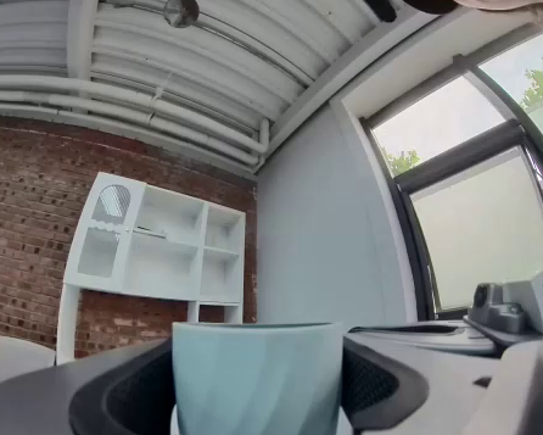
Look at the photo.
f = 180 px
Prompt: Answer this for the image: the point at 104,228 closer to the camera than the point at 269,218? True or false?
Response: true

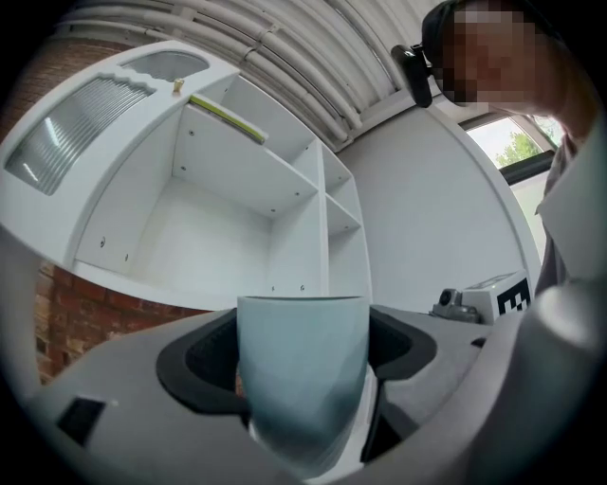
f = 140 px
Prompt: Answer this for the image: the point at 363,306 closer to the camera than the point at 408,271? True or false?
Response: true

